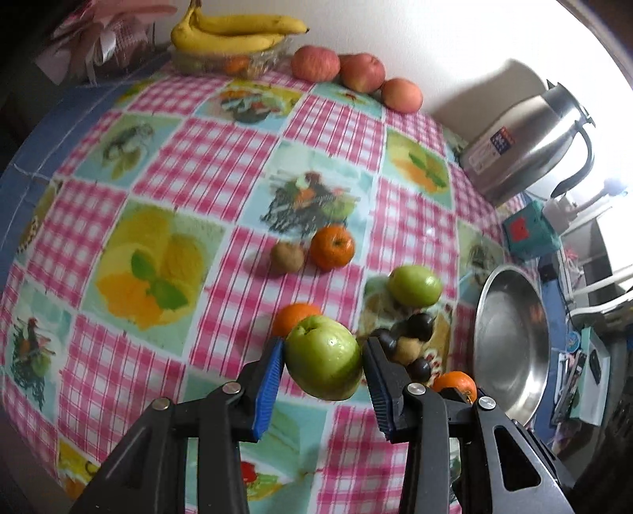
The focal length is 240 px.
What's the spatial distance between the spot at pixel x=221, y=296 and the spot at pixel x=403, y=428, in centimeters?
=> 16.2
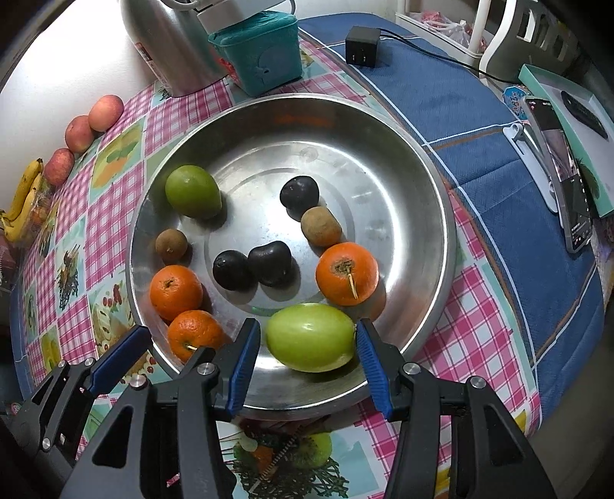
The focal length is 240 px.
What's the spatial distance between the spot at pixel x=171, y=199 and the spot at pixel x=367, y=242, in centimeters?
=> 15.1
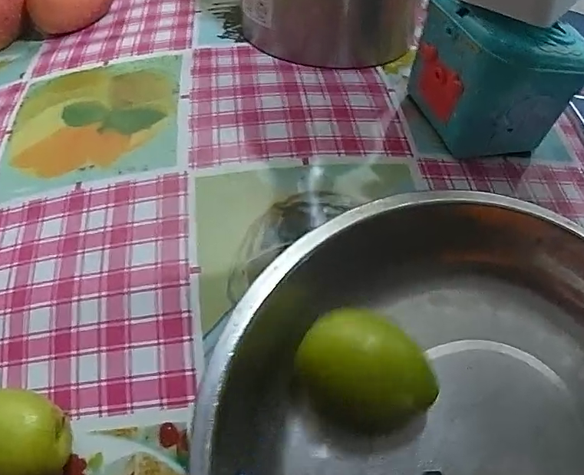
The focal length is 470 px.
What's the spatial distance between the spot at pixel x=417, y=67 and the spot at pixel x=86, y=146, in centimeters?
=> 19.7
